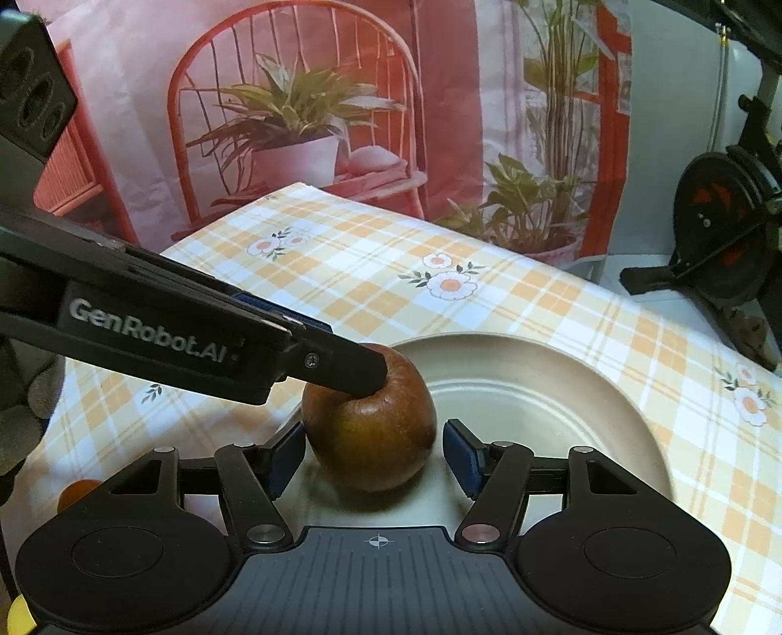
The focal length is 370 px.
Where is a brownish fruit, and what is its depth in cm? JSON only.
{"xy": [370, 444], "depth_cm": 12.0}
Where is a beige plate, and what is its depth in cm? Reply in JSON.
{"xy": [511, 389], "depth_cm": 19.2}
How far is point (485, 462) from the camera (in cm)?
9.7
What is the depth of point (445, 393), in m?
0.200
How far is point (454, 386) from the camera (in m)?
0.201
